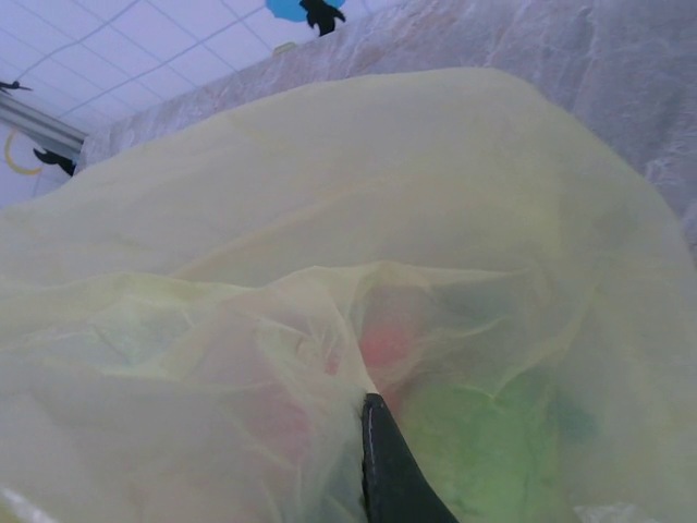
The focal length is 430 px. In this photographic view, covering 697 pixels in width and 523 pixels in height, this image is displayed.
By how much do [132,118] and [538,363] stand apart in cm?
64.6

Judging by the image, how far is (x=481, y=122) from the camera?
0.916 ft

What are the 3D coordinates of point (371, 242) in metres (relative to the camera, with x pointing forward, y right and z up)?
(0.268, 0.012, 0.012)

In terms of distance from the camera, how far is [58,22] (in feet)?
1.600

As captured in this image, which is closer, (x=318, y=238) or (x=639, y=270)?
(x=639, y=270)

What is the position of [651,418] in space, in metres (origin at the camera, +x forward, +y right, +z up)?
(0.194, 0.138, -0.072)

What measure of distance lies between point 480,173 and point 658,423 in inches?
6.29

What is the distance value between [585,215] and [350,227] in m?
0.138

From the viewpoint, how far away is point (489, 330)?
23.4cm

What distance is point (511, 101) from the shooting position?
0.900 feet

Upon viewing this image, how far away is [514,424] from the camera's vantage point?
8.40 inches

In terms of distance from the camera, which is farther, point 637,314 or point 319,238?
point 319,238

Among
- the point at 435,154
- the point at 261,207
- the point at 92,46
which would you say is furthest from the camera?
the point at 92,46

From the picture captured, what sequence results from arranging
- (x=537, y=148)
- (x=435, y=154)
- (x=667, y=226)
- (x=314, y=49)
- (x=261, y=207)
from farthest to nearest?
(x=314, y=49), (x=261, y=207), (x=435, y=154), (x=537, y=148), (x=667, y=226)

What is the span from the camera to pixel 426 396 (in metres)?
0.227

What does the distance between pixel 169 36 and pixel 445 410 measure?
499 mm

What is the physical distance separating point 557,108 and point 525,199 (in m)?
0.062

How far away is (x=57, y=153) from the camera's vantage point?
0.739 meters

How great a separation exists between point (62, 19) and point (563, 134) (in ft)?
1.802

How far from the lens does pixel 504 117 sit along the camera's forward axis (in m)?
0.272

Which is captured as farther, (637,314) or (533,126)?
(533,126)

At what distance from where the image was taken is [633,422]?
0.197 m

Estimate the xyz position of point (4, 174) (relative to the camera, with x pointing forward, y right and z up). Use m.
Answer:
(0.681, -0.562, 0.141)
